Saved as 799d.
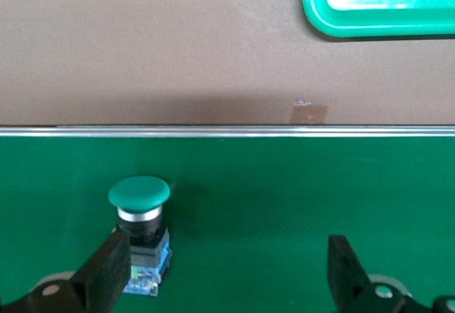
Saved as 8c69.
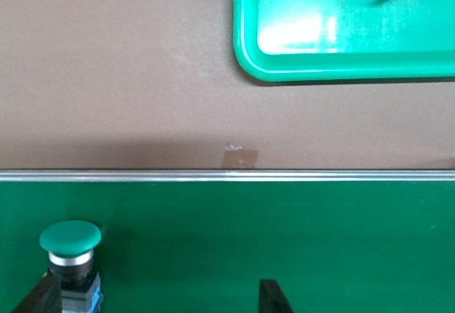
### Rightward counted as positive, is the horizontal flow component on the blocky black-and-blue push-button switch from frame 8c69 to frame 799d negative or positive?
Positive.

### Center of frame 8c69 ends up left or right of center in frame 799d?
Right.

